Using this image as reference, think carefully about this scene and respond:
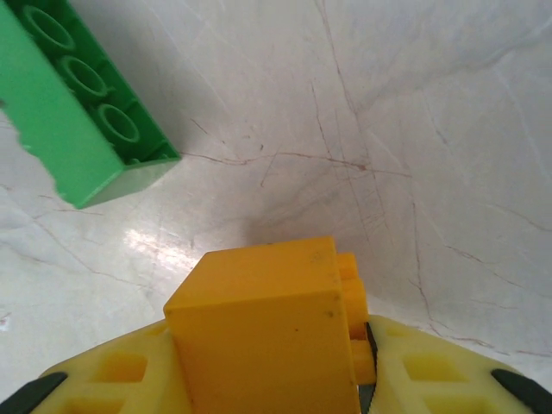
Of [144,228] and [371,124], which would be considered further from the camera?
[144,228]

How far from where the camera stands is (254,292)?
0.07m

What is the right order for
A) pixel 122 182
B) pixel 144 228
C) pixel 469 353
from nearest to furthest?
pixel 469 353, pixel 122 182, pixel 144 228

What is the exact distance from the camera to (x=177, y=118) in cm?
10.9

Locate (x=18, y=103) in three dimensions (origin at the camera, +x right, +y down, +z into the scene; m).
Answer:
(-0.063, -0.026, 0.083)

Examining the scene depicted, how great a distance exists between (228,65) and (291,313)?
7.5cm

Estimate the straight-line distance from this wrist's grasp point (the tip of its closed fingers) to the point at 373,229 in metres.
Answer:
0.04

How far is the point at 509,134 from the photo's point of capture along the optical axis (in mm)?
92

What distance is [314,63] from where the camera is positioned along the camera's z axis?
0.321 feet

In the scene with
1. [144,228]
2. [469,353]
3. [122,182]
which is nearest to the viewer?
[469,353]

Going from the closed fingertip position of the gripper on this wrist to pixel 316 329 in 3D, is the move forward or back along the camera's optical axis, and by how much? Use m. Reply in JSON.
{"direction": "back", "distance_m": 0.023}

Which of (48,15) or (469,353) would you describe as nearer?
(469,353)

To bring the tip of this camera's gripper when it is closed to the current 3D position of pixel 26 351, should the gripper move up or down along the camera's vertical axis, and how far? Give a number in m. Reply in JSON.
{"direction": "down", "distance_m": 0.027}

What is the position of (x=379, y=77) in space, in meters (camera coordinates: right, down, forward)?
(0.031, -0.037, 0.095)

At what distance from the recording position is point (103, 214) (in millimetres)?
122

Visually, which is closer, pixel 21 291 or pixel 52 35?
pixel 52 35

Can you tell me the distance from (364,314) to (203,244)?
2.39 inches

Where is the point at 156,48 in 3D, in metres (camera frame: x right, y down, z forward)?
(-0.036, -0.050, 0.106)

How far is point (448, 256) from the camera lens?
0.10m

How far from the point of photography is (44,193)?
0.12 m

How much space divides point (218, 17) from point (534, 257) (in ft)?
0.38

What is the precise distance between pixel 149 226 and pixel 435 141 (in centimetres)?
9.6

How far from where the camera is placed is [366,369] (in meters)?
0.06

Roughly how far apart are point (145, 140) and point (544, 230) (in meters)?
0.12

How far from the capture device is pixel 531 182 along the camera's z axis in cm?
9.4

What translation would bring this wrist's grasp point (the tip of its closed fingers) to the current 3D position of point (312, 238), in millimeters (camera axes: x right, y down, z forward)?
(12, -25, 17)

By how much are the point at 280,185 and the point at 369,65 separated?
4.3cm
